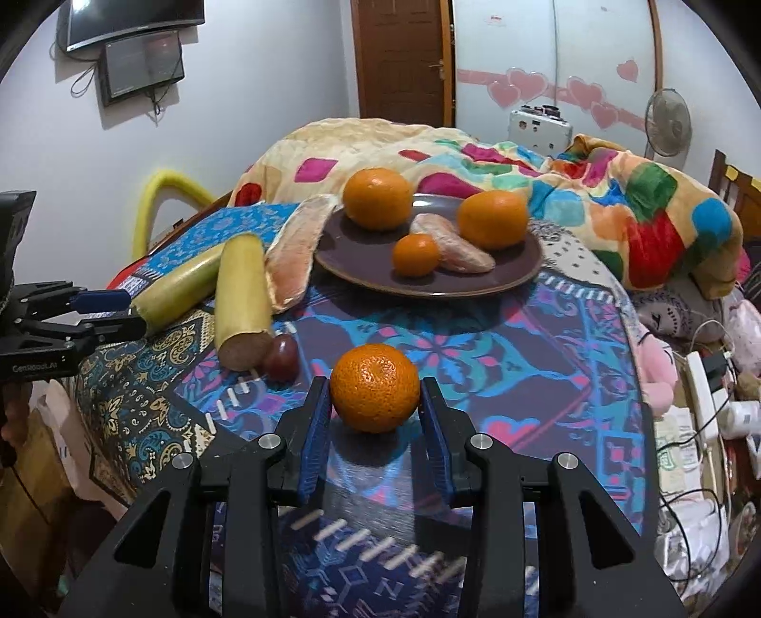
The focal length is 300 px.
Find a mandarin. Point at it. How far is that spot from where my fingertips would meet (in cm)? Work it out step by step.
Where the fingertips would meet: at (374, 396), depth ~ 12.9 cm
Mandarin: at (374, 381), depth ~ 10.7 cm
Ahead = object depth - fingertip depth = 10.7 - 12.9 = -2.2 cm
Right of the fingertips ~ 0.0 cm
Down from the fingertips ~ -1.2 cm
Total distance = sqrt(ahead**2 + right**2 + down**2) = sqrt((-2.2)**2 + 0.0**2 + (-1.2)**2) = 2.5 cm
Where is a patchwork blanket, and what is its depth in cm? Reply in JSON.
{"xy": [606, 196], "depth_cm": 48.9}
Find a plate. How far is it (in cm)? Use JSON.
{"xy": [357, 256], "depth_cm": 23.8}
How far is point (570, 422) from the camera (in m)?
0.121
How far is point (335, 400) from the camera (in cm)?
11.1
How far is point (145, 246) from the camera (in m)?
0.963
